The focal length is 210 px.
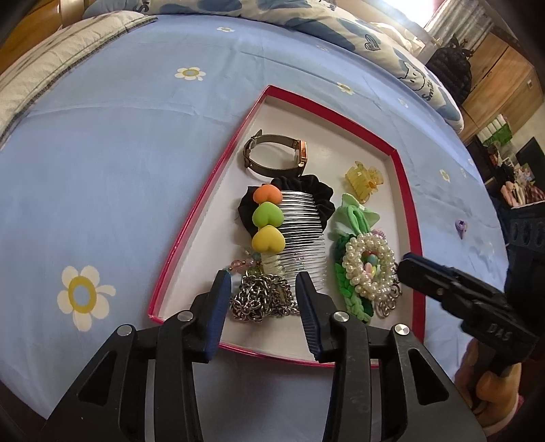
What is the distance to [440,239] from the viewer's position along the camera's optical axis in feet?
0.821

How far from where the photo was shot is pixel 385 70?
583 mm

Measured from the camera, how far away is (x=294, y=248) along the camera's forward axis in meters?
0.141

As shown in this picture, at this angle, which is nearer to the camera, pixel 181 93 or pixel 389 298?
pixel 389 298

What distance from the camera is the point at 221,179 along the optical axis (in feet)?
0.563

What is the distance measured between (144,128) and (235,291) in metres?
0.180

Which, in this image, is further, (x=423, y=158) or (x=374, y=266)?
(x=423, y=158)

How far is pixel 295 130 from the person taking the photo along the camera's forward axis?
236 mm

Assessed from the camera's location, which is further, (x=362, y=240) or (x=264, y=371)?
(x=362, y=240)

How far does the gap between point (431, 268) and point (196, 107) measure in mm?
276

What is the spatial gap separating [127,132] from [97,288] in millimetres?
152

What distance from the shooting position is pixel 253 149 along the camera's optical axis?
0.661 feet

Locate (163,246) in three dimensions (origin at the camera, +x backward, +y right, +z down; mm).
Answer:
(-134, -69, 16)

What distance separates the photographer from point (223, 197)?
0.545 ft

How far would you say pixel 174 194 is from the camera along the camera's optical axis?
154 mm

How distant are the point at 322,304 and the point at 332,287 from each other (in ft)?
0.248

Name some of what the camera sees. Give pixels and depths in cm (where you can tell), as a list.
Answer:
- silver chain (262, 299)
- shallow red-rimmed tray (405, 190): 22.4 cm
- green hair tie (354, 217)
- black scrunchie (316, 190): 17.7 cm
- small purple clip (460, 226)
- metal comb (302, 234): 14.6 cm

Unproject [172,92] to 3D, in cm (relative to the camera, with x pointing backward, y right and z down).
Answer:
(-21.0, -11.4, -16.7)
